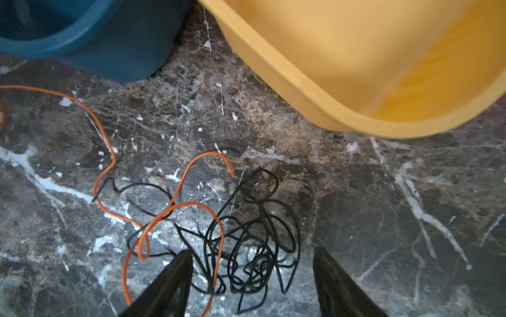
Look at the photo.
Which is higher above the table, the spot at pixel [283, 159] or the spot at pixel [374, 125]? The spot at pixel [374, 125]
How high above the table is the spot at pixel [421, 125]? 65 mm
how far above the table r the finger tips 44 mm
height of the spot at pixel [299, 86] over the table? 66 mm
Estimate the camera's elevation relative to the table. 138 mm
